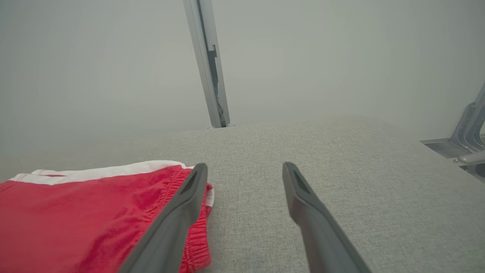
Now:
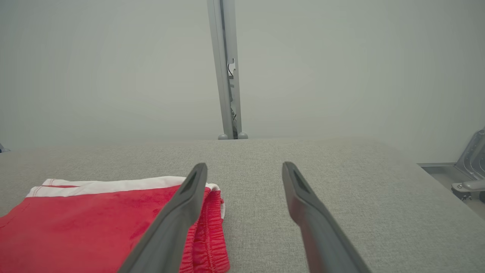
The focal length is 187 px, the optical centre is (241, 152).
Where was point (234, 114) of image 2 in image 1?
[220, 106]
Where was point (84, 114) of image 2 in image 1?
[64, 117]
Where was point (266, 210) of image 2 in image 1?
[251, 193]
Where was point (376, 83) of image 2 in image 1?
[363, 61]
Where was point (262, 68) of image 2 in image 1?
[244, 53]
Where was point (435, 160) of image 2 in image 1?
[429, 137]
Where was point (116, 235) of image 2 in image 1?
[82, 232]
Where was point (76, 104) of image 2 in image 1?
[54, 107]
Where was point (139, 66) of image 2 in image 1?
[115, 61]
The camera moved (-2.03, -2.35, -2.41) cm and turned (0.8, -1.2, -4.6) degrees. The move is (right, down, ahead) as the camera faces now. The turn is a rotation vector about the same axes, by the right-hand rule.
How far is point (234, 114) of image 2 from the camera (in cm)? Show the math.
Match in image 1: (220, 106)
Lens distortion: small
With the camera's turn undone = (220, 106) rotated by (-0.8, 1.2, 4.6) degrees = (228, 107)
Shift in y = 107 - 114 = -7 px, too small to triangulate
Depth: about 70.8 cm
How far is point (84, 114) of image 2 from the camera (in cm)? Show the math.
Match in image 1: (64, 117)
Lens distortion: too large to triangulate
Depth: about 69.3 cm
